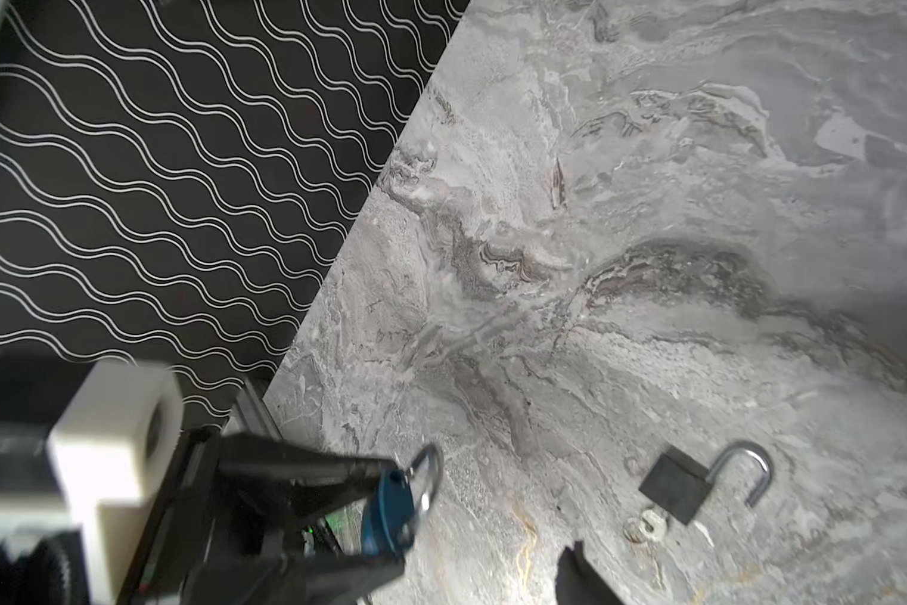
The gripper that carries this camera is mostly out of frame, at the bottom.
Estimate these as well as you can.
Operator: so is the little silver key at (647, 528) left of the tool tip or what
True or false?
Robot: false
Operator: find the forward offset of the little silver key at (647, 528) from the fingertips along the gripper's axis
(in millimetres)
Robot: 117 millimetres
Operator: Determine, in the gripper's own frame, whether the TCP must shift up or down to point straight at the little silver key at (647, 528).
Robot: down
